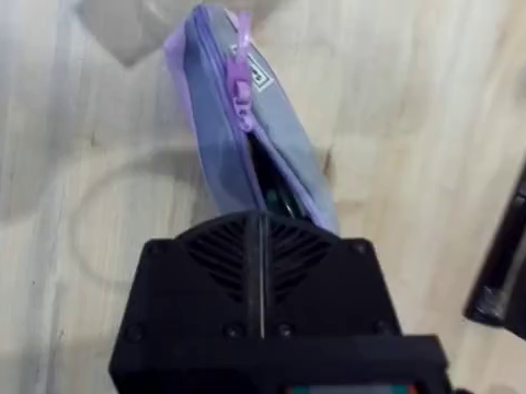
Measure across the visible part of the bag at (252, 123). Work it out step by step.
Actual size ≈ 7.6 cm
Endpoints: (199, 146), (292, 108)
Apparent size = √((292 − 199)² + (146 − 108)²) = 100 px
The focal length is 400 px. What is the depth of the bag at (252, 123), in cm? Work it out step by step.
Distance from the camera = focal length × actual size ÷ apparent size = 400 × 7.6 ÷ 100 = 30.4 cm
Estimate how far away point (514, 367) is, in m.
0.431
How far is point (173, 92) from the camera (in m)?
0.351
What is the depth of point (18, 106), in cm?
34.0
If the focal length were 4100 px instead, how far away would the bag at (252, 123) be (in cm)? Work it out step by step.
Distance from the camera = focal length × actual size ÷ apparent size = 4100 × 7.6 ÷ 100 = 311.6 cm
